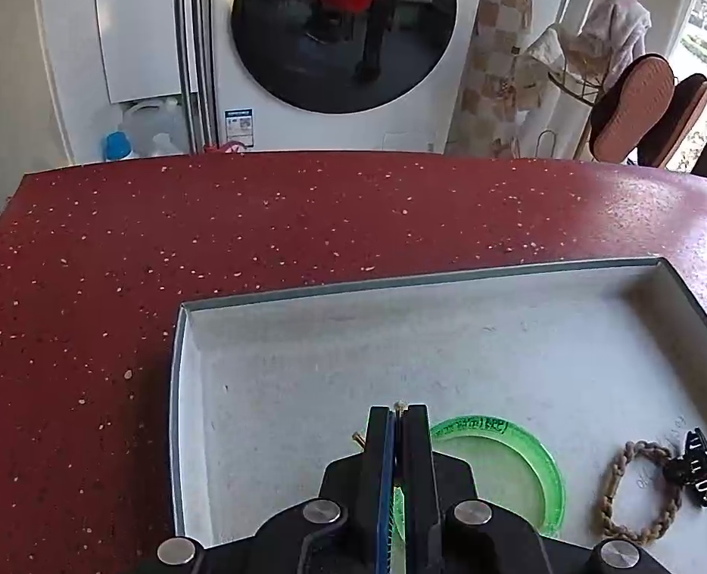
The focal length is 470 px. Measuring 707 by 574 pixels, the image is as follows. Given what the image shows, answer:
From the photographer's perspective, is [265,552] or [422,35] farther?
[422,35]

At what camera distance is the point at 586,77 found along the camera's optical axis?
781 mm

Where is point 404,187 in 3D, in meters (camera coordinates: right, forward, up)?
(0.037, 0.337, 0.073)

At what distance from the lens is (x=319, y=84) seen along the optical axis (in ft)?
3.313

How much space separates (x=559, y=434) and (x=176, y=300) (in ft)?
0.709

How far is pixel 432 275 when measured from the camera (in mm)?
226

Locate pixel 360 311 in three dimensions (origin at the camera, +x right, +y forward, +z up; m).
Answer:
(0.004, 0.230, -0.012)

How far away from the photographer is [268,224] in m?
0.299

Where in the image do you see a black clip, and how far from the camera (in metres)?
(691, 460), 0.176 metres

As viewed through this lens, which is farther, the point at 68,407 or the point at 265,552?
the point at 68,407

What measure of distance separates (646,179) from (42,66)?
34.61 inches

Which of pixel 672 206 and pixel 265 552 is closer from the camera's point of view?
pixel 265 552

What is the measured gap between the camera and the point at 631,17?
0.671 metres

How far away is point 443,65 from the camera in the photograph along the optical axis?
1.032 metres

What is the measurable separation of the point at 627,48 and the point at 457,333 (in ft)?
2.703

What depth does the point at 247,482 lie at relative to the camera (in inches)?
7.24

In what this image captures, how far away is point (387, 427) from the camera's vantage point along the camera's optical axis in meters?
0.106

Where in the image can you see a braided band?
[638, 490]

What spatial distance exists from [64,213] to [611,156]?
2.762 feet
